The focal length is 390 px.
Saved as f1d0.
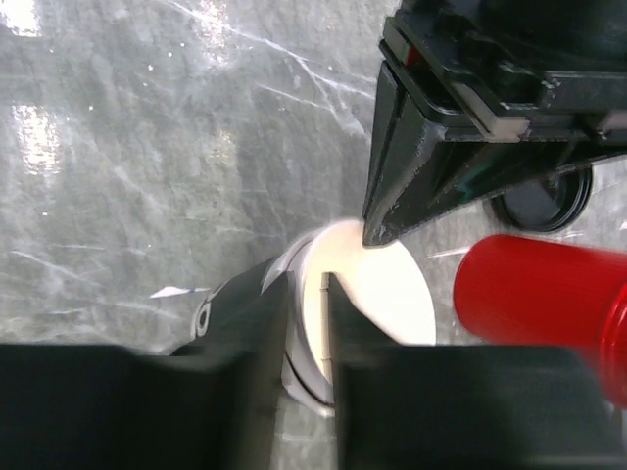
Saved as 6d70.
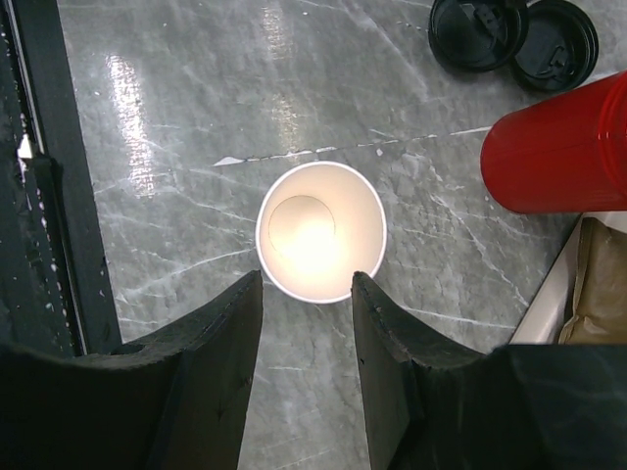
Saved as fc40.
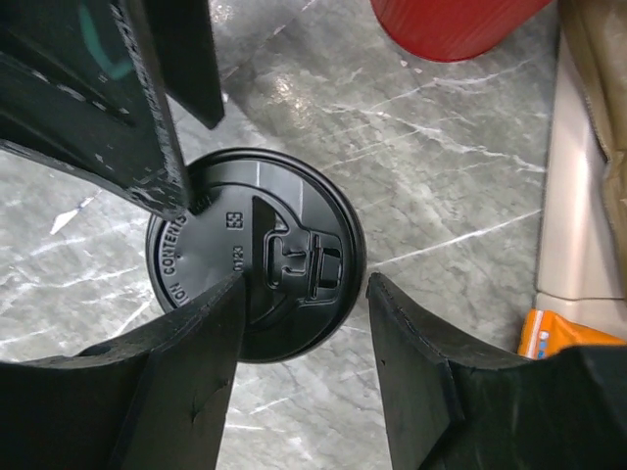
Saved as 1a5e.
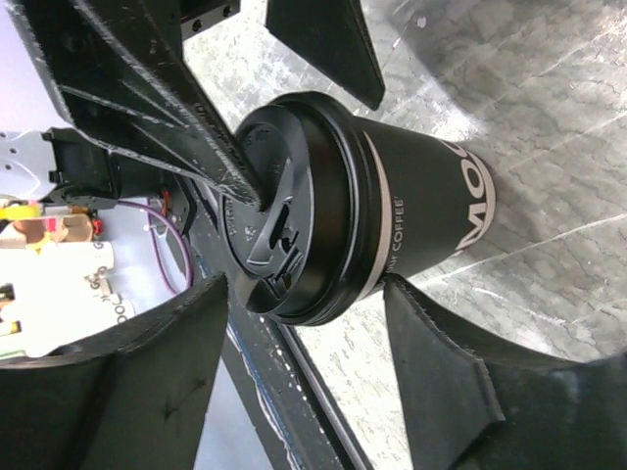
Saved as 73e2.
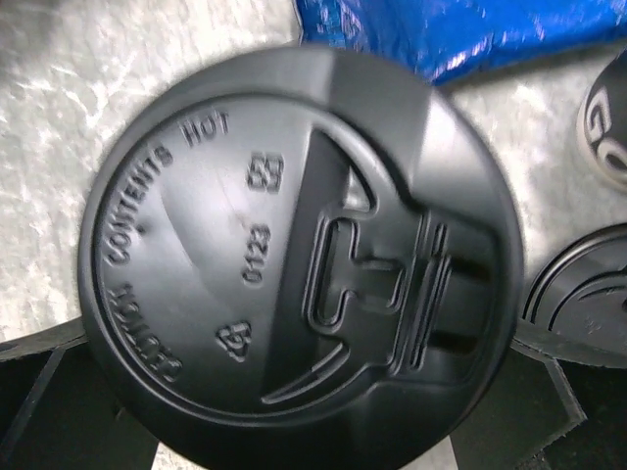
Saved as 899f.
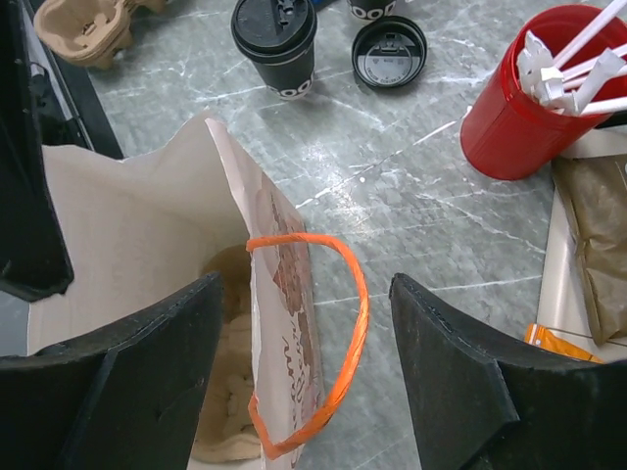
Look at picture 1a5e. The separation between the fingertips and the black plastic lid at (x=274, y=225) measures 2.6 cm.
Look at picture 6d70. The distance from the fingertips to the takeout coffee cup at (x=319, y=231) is 20.4 cm.
